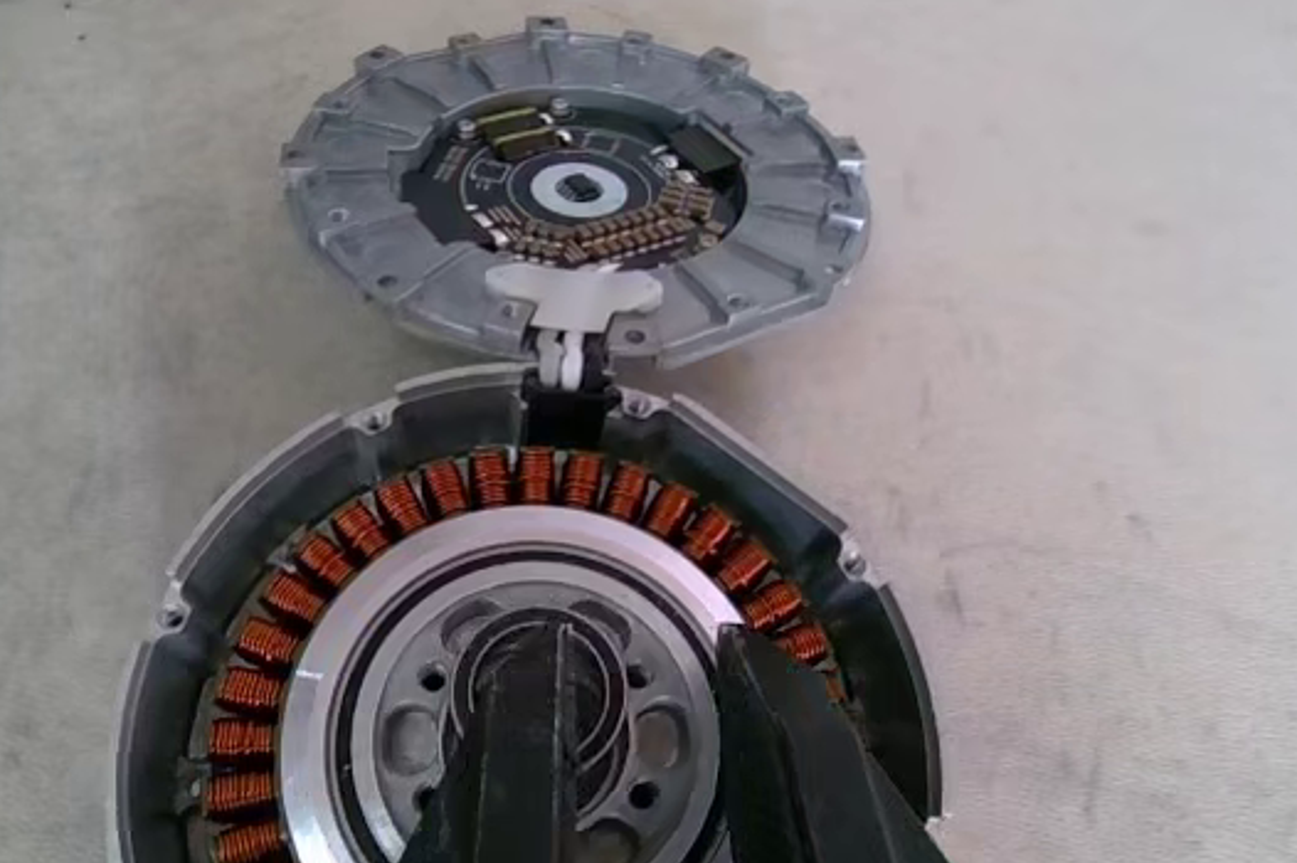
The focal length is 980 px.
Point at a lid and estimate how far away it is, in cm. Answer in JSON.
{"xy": [748, 230], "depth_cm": 14.7}
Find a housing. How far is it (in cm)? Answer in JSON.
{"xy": [186, 664], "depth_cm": 11.4}
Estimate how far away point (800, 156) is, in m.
0.158
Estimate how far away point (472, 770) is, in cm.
7.6
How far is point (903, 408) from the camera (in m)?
0.161
